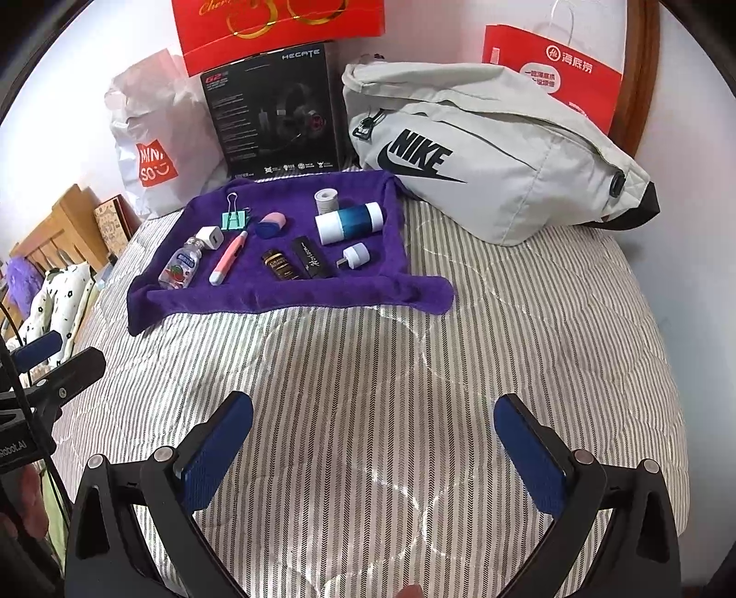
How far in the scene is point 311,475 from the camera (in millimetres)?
193

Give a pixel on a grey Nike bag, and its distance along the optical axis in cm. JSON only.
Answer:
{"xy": [488, 152], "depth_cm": 24.7}

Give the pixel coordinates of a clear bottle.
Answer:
(181, 266)

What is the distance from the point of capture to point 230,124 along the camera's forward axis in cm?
34.8

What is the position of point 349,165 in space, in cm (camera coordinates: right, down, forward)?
(-4.4, -26.2, 45.4)

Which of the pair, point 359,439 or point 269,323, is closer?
point 359,439

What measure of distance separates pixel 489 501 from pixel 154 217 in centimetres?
67.8

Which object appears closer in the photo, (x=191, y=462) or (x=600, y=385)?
(x=191, y=462)

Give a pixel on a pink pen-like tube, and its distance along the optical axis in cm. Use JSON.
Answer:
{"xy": [227, 259], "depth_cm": 31.2}

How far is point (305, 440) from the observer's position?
0.210 metres

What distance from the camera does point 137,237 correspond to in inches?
15.90

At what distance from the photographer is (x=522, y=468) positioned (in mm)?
78

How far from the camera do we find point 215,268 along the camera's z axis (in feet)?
0.999

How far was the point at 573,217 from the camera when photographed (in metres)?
0.261

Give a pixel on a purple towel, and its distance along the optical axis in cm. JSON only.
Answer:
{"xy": [258, 295], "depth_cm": 26.0}

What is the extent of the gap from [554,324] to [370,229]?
23.2 cm

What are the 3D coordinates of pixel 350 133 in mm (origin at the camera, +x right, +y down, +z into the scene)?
(-37, -289, 389)

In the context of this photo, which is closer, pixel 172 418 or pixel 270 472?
pixel 270 472

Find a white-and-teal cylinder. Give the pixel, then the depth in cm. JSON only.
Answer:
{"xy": [348, 222], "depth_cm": 30.4}

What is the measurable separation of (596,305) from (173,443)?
1.608ft

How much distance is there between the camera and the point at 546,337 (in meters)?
0.250

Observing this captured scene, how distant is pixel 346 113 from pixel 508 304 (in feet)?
1.235
